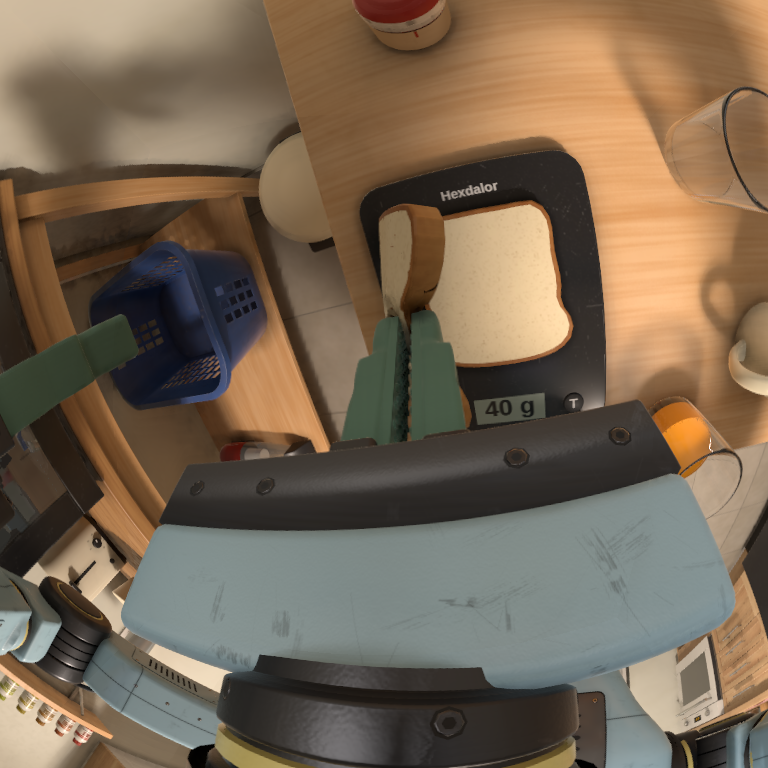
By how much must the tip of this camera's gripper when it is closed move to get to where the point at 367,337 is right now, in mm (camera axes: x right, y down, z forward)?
(-26, -19, 155)

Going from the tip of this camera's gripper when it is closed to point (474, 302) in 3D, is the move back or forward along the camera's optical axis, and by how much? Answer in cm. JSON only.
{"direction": "forward", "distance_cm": 8.3}

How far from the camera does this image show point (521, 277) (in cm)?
21.6

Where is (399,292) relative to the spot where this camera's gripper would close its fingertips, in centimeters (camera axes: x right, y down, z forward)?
(-0.5, -1.5, -1.5)

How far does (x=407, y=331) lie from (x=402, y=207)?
0.052 metres

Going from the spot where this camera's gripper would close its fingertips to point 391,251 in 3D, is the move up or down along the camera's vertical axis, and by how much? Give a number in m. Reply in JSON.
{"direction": "up", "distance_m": 0.035}

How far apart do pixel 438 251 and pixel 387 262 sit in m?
0.031

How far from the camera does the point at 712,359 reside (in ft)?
0.695

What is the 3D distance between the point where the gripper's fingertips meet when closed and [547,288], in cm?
12.7

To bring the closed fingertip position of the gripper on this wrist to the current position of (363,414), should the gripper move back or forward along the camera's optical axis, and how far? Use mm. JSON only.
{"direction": "back", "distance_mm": 53}

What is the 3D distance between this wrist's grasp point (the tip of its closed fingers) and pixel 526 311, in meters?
0.120

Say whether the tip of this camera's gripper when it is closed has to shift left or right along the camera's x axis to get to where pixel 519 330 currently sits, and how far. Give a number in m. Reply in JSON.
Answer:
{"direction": "right", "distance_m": 0.086}

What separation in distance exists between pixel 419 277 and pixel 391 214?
0.039 meters

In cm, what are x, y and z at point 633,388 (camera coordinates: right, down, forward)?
(22.1, 0.4, 25.1)

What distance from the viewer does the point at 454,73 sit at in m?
0.181

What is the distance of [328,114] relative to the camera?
221mm

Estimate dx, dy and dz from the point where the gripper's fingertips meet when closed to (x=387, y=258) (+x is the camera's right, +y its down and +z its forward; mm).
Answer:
(-10, -34, -3)

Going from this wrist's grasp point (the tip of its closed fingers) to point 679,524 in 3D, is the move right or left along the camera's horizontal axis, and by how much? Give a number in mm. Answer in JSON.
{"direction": "right", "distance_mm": 33}

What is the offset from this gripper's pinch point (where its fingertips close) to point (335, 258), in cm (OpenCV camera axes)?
(-16.6, -37.8, 89.4)

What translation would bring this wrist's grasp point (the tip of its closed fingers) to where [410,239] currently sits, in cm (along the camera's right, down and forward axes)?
(-0.2, -3.2, -2.9)
